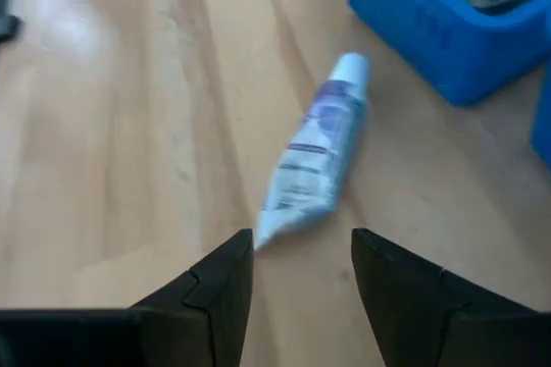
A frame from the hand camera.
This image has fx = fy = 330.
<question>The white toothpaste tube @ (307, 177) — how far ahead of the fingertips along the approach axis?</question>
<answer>approximately 3.0 centimeters</answer>
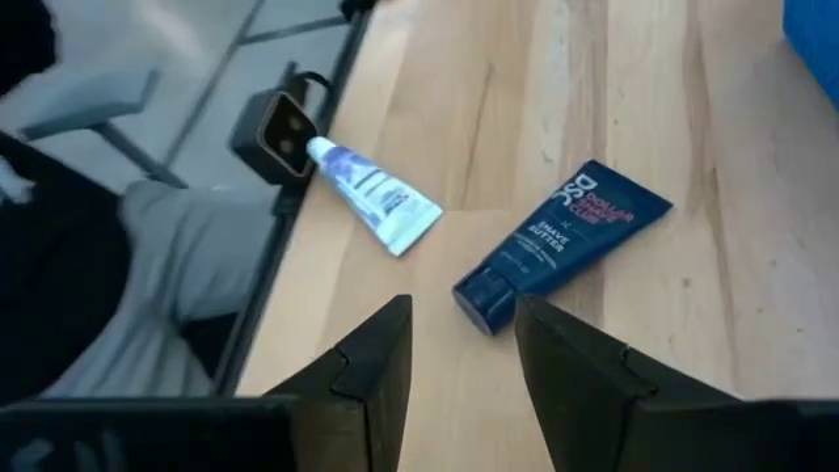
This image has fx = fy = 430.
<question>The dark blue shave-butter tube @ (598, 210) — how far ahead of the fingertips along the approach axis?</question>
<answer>approximately 9.1 centimeters</answer>
